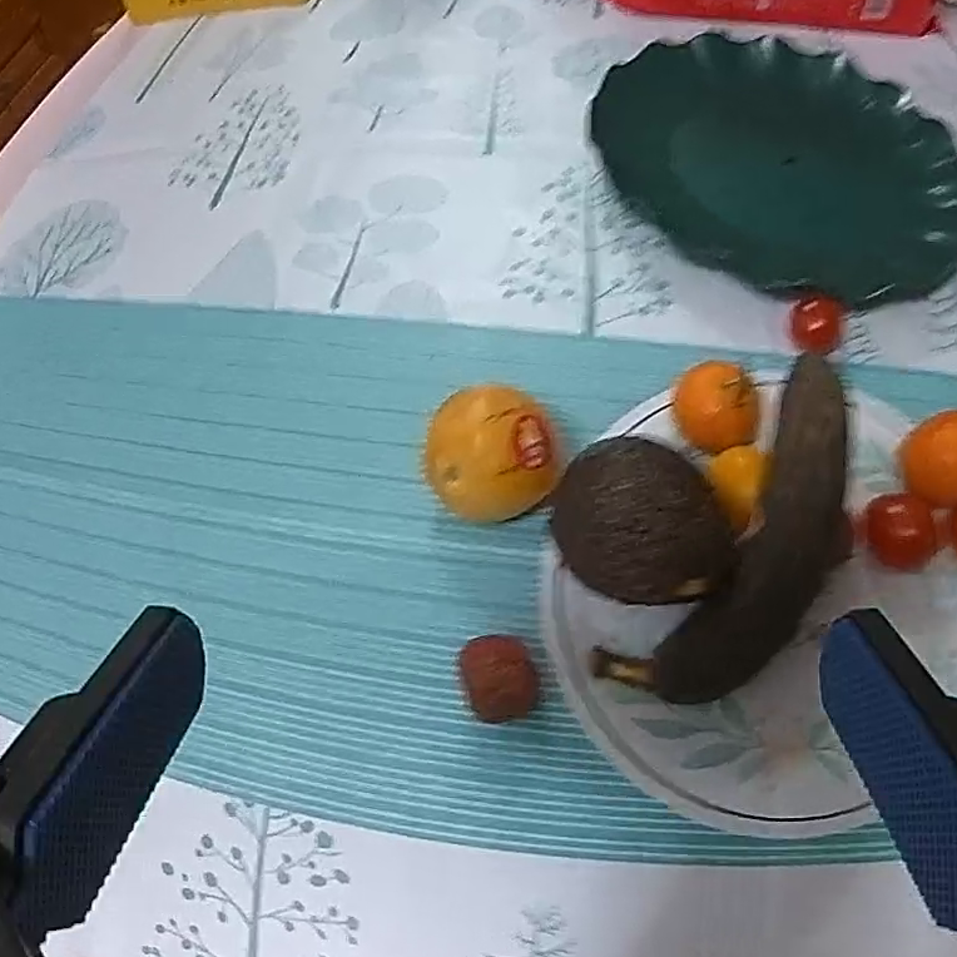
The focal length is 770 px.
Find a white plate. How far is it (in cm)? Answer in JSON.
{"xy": [754, 759], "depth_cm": 25.3}
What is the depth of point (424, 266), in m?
0.393
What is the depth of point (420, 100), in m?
0.480
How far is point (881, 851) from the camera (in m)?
0.228
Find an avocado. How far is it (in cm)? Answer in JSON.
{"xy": [635, 522], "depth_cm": 25.1}
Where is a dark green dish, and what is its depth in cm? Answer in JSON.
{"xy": [782, 165], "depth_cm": 42.3}
